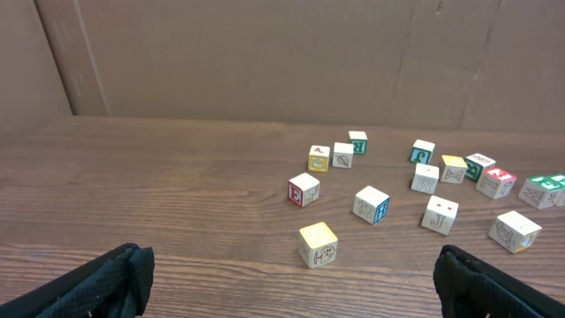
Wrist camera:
<question>Does the pale cube @ (515,232) come before or after the image centre in a left-to-right scan?
a. before
b. after</question>
<answer>b</answer>
<question>If you stood in front of the camera looking at it, would the pale cube @ (515,232) be on your left?
a. yes
b. no</question>
<answer>a</answer>
